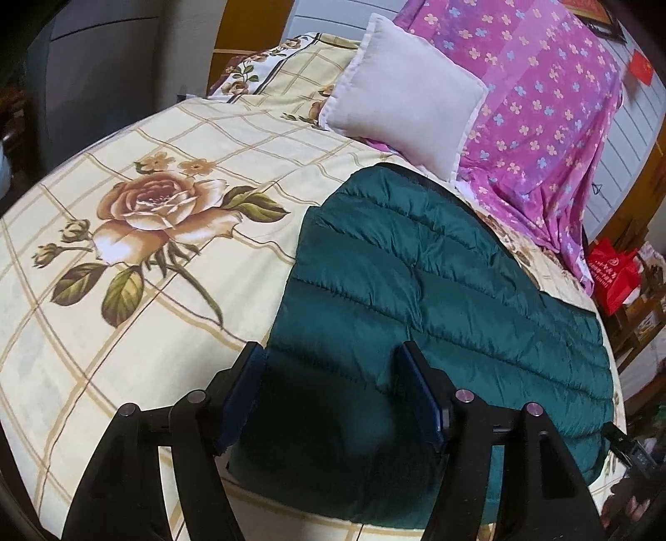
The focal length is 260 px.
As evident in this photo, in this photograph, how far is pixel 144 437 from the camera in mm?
53

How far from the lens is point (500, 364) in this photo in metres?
0.122

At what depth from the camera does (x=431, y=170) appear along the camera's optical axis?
624 mm

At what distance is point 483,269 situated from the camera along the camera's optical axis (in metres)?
0.161

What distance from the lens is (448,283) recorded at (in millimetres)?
148

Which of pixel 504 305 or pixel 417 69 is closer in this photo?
pixel 504 305

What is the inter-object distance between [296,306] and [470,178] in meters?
0.839

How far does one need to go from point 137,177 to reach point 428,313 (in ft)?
1.208

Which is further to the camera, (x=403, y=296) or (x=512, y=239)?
(x=512, y=239)

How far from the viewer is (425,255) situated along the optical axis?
0.158 m

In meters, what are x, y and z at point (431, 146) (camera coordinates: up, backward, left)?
(0.348, -0.572, -0.259)

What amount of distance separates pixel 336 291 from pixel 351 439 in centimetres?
7.5

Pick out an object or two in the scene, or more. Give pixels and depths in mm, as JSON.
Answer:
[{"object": "bed", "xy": [137, 333], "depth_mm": 146}]

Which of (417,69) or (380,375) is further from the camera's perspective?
(417,69)

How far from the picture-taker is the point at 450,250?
16.4cm

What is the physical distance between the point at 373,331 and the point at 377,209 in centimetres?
9.2

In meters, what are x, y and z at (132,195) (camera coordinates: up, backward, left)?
(0.100, -0.226, 0.241)

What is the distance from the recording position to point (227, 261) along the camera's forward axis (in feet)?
0.700
